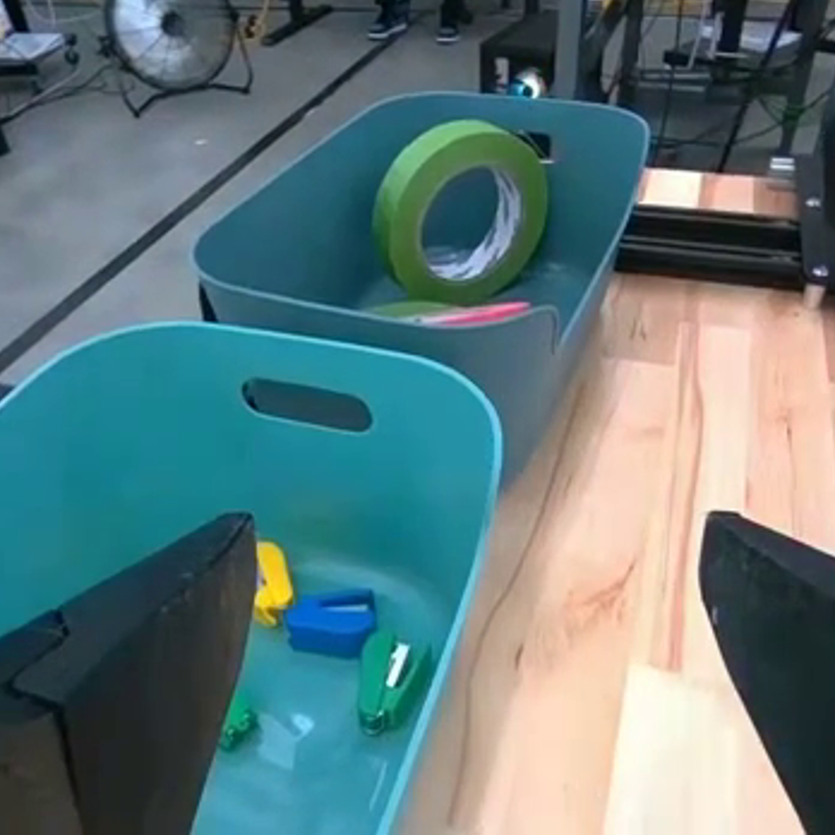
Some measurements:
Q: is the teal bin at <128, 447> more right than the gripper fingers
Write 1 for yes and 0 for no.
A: 0
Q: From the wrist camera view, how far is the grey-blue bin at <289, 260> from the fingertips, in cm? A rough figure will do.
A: 37 cm
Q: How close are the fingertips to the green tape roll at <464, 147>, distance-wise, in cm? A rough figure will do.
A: 40 cm
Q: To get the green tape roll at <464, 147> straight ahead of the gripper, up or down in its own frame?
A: up
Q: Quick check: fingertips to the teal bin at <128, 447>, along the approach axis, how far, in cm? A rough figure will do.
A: 22 cm
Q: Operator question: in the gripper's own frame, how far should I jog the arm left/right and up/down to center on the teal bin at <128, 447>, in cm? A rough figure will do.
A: left: 14 cm and down: 8 cm
